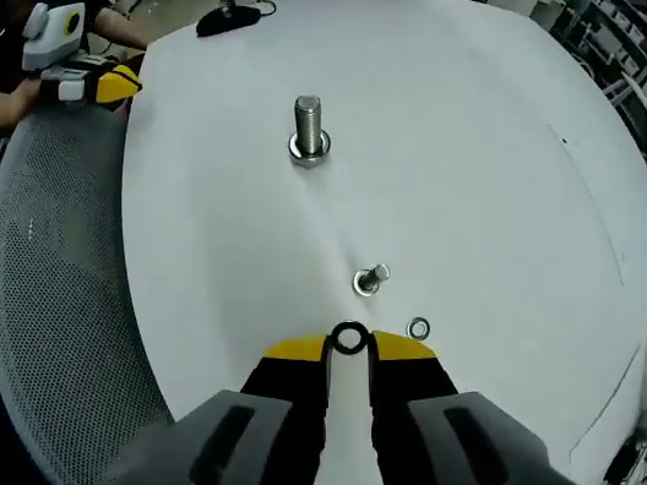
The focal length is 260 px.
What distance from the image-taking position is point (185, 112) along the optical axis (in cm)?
23.9

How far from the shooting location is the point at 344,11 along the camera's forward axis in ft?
0.99

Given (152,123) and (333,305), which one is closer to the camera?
(333,305)

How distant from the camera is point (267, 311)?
7.34 inches

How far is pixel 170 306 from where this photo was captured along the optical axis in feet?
0.60

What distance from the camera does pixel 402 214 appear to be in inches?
8.15

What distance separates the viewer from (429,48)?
0.28 meters

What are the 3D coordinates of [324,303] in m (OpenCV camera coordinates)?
(0.000, 0.045, 0.189)

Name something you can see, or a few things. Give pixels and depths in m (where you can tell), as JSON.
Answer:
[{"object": "grey mesh chair", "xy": [48, 295]}, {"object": "smaller stud", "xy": [370, 281], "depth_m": 0.180}, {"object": "white table", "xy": [483, 148], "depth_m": 0.228}, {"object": "large threaded stud", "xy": [309, 126], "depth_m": 0.169}, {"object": "small metal washer", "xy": [349, 337]}]

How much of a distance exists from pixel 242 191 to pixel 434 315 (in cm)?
18.8

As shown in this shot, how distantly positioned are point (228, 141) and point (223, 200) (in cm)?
6.3

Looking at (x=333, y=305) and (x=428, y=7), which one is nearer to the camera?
(x=333, y=305)

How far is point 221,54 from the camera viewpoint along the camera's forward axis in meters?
0.27

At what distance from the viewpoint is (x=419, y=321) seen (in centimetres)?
18.5

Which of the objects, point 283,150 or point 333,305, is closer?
point 333,305

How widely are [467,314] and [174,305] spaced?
0.24 m

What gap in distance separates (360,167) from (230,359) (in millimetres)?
193

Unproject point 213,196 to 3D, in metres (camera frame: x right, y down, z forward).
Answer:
(-0.096, -0.039, 0.210)
